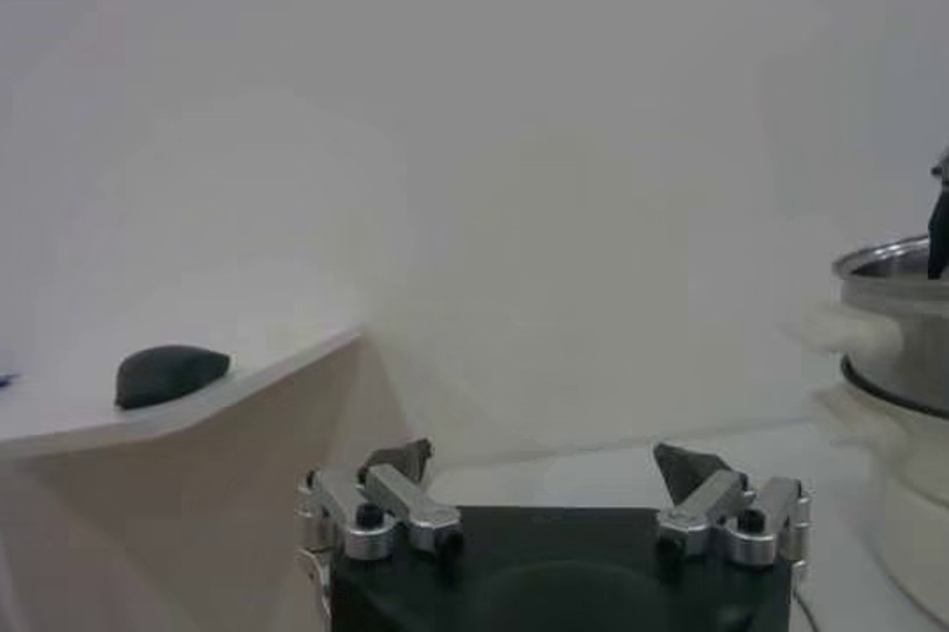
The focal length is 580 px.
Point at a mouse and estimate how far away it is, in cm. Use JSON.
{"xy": [164, 372], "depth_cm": 47.4}
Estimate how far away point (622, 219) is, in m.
0.671
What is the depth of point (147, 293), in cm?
78.6
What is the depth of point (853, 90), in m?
0.606
